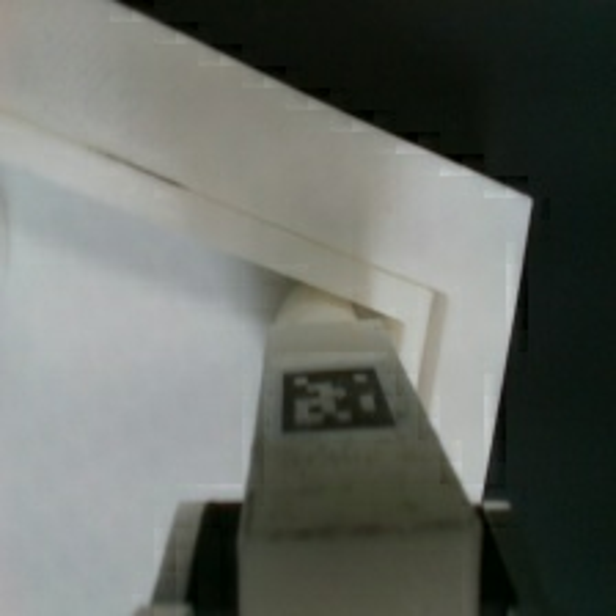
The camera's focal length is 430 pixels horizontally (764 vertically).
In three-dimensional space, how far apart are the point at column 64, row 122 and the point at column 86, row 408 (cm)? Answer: approximately 5.9cm
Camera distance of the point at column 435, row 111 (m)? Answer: approximately 0.144m
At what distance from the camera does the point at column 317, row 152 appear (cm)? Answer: approximately 11.4cm
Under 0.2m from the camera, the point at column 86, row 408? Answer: yep
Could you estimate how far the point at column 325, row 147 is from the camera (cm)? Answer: approximately 11.4cm
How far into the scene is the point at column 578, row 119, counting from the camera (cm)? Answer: approximately 15.0cm
